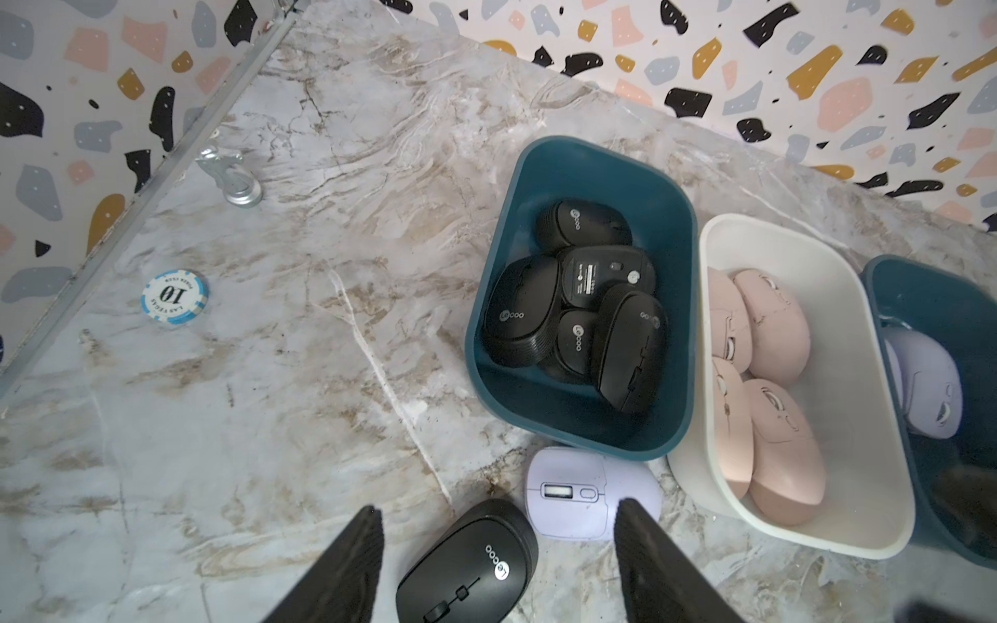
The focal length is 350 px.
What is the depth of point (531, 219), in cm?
34.7
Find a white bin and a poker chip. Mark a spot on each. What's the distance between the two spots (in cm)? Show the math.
White bin: at (863, 520), depth ~ 26.0 cm
Poker chip: at (174, 297), depth ~ 26.5 cm
Difference across the image ~ 54.1 cm
Depth difference = 26.5 - 26.0 = 0.5 cm
Total distance = sqrt(difference across the image**2 + depth difference**2) = sqrt(54.1**2 + 0.5**2) = 54.1 cm
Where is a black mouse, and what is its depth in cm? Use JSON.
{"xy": [576, 221], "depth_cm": 32.2}
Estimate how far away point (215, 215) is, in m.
0.299
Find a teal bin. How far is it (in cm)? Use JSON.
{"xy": [562, 167], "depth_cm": 32.7}
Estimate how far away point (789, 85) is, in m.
0.426
